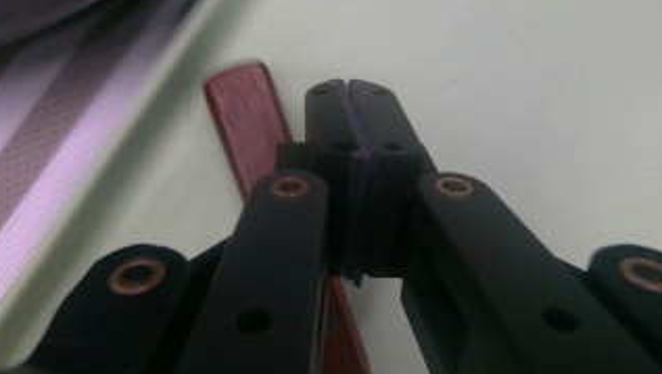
Prompt: Nearer to camera: the reddish wooden utensil handle at 243,115, or the spot at 473,341?
Response: the spot at 473,341

Prompt: distance from camera to the spot at 347,253 (m)?
Response: 0.089m

Prompt: please estimate depth for the spot at 180,38
(in m)
Response: 0.102m

